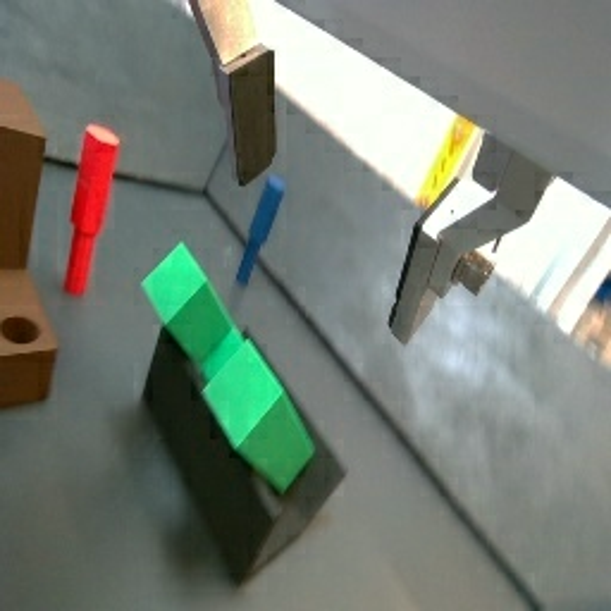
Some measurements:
**Question:** Quick one: the surface at (392,137) or the surface at (27,311), which is farther out from the camera?
**Answer:** I think the surface at (392,137).

**Question:** Estimate the distance between the camera and the surface at (409,25).
**Answer:** Depth: 6.8 cm.

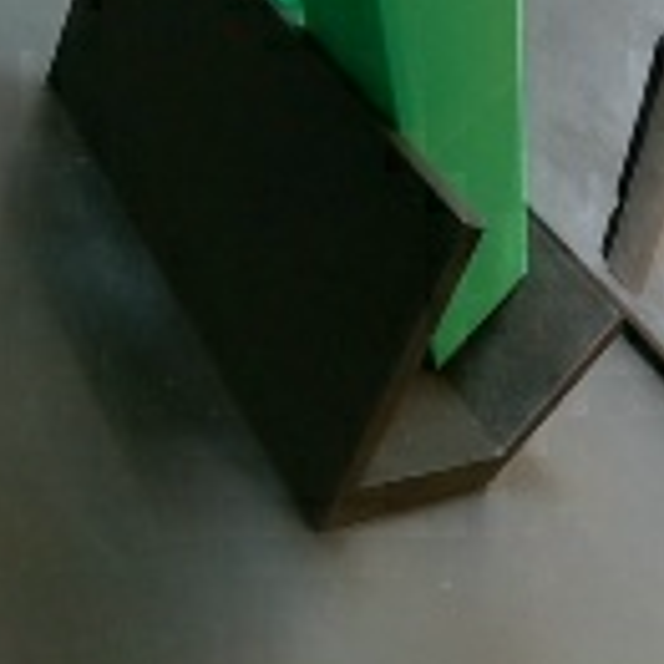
**Question:** Quick one: the surface at (661,215) or the surface at (392,124), which is farther out from the camera?
**Answer:** I think the surface at (392,124).

**Question:** Estimate the distance between the camera and the surface at (478,48).
**Answer:** Depth: 13.8 cm.

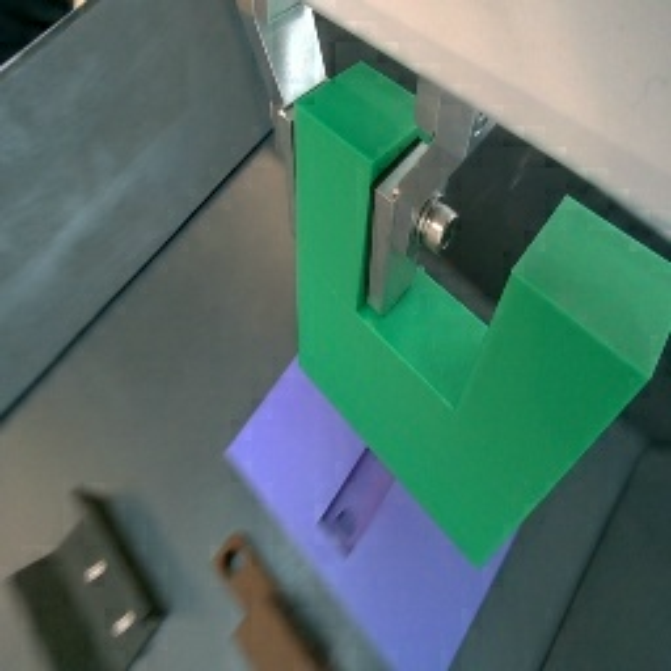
**Question:** Quick one: the surface at (394,95) or the surface at (504,58), which is farther out from the camera?
**Answer:** I think the surface at (394,95).

**Question:** Estimate the distance between the camera and the surface at (229,323).
**Answer:** Depth: 49.0 cm.

